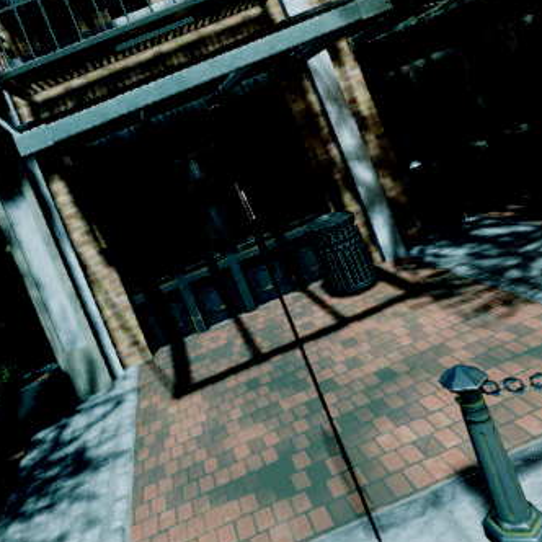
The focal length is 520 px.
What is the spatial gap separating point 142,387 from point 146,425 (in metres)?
0.91

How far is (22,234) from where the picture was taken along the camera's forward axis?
5965mm

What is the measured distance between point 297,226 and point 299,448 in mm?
3597

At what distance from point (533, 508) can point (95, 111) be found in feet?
11.1

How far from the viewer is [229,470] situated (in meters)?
4.29

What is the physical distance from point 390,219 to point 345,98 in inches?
66.7

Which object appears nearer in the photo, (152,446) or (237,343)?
(152,446)

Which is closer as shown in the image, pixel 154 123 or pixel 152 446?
pixel 152 446

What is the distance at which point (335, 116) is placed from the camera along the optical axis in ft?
22.3

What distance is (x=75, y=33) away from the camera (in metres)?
6.11

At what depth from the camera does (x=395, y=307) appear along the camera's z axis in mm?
5985

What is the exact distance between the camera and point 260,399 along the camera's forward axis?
5.12 meters

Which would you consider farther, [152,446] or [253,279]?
[253,279]

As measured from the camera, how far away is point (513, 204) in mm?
7778

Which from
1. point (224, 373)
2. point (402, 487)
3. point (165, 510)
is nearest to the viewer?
point (402, 487)

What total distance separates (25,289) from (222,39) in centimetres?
412

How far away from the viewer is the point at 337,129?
6.85m

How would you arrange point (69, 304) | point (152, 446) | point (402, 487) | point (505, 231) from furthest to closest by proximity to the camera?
1. point (505, 231)
2. point (69, 304)
3. point (152, 446)
4. point (402, 487)

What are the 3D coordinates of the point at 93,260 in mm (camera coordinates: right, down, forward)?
(-2314, -140, 6596)

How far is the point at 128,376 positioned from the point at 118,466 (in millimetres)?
1967

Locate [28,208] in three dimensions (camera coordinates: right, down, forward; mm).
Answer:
(-2946, -746, 5924)

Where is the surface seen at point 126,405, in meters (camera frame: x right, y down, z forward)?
(-1.62, 1.44, 5.89)

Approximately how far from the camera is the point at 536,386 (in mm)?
2929
